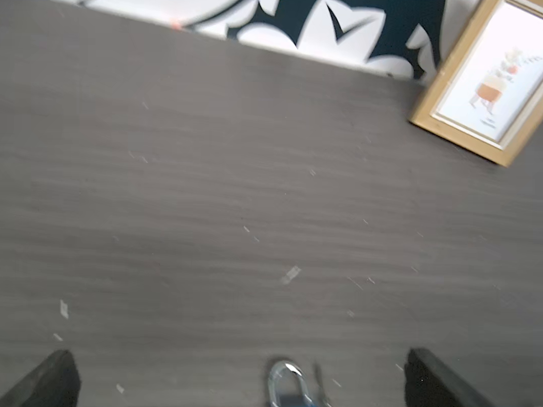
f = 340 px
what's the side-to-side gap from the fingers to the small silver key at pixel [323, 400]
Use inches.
Roughly 2.7 in right for the small silver key at pixel [323, 400].
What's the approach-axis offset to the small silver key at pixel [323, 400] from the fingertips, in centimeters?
Roughly 9.9 cm ahead of the tips.
